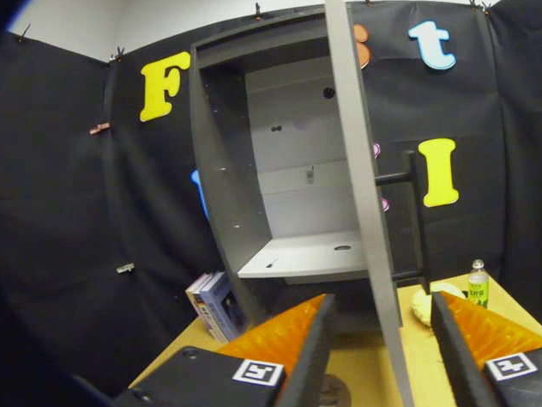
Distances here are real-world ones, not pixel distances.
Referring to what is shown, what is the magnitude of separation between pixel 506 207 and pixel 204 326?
131.3cm

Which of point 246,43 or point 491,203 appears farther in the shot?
point 491,203

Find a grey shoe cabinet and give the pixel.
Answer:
[237, 140]

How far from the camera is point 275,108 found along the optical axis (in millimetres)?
813

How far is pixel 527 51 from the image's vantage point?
53.7 cm

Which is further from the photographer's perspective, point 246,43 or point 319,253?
point 319,253

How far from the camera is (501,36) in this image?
2.138 ft

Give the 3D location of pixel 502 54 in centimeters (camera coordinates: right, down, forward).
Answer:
(86.2, -70.0, 68.2)

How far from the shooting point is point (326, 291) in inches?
32.00

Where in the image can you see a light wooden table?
[375,389]

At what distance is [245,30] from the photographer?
19.89 inches

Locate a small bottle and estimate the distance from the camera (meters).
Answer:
[478,284], 0.550 meters

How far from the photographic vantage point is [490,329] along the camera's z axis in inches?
2.98

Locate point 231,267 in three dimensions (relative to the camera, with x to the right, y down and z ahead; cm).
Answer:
(-10.0, 16.8, 64.6)

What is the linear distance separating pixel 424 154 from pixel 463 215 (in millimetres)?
321

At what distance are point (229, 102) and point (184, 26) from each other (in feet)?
2.421

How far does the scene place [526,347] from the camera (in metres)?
0.055

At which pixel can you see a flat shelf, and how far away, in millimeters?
(306, 256), 673 millimeters

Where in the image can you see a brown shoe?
(334, 406)

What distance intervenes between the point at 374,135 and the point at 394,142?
8.0 centimetres

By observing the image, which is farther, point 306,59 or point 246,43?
point 306,59

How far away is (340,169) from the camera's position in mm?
783
